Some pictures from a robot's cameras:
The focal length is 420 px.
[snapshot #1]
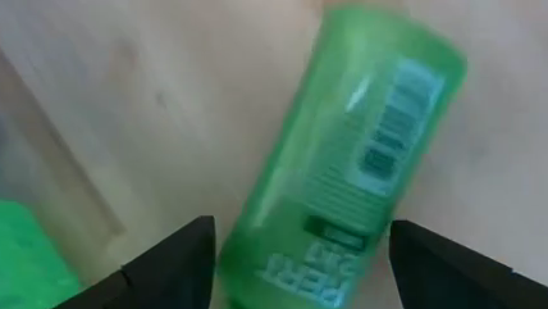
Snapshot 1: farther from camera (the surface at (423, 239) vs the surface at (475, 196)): surface at (475, 196)
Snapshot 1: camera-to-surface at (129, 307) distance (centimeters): 6.0
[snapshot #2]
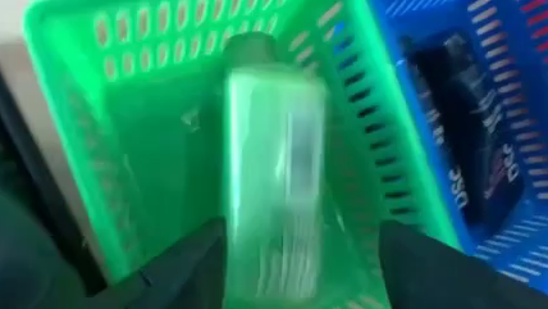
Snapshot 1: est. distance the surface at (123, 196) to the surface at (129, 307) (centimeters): 8.2
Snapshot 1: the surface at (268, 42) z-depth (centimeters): 12.9
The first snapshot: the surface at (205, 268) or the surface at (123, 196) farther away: surface at (123, 196)
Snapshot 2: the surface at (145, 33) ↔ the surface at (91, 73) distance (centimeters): 3.0
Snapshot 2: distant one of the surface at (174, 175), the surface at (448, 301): surface at (174, 175)
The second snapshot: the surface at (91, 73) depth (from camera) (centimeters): 16.8
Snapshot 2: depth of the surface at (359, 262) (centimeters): 19.8
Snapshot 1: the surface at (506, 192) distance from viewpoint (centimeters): 12.0
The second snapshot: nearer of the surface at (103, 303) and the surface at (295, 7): surface at (103, 303)
